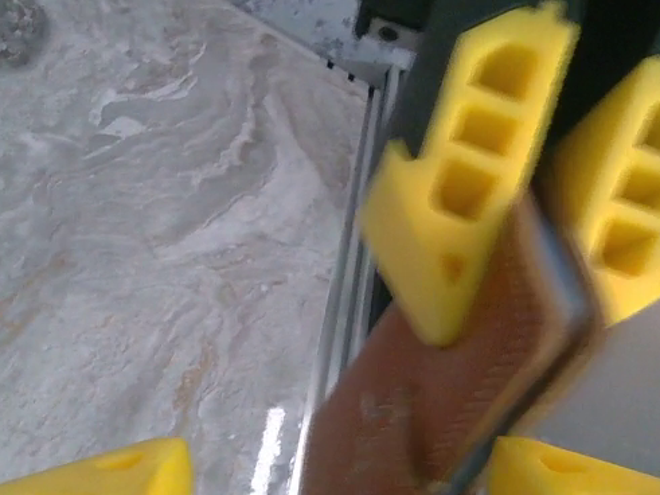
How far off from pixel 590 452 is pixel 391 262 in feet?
1.589

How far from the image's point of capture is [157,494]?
0.076 m

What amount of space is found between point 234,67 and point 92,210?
23.1 centimetres

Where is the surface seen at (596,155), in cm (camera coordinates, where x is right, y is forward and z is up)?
(5.2, 10.3, 1.8)

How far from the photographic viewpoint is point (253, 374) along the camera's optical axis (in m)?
0.366

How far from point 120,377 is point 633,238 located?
0.301 meters

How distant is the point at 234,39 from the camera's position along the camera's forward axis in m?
0.553

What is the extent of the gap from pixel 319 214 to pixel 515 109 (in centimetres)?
38.4

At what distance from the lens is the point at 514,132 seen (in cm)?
9.9

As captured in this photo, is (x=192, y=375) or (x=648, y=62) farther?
(x=192, y=375)

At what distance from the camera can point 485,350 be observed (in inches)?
3.55

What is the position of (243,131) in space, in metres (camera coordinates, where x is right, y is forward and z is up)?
(-0.079, 0.489, 0.106)

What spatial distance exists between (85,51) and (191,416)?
0.316 m

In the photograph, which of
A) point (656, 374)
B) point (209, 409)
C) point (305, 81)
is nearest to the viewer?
point (209, 409)

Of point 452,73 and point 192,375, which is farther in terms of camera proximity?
point 192,375

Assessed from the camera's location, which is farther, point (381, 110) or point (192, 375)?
point (381, 110)

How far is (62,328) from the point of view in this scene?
1.051ft

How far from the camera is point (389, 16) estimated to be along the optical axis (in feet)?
0.466

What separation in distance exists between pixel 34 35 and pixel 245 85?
0.598 feet

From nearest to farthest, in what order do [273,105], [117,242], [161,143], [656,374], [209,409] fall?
[209,409] < [117,242] < [161,143] < [273,105] < [656,374]

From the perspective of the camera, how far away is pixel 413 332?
0.123 meters

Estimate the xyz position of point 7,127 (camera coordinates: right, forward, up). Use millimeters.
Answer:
(-228, 374, 85)

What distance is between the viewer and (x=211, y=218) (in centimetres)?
41.8
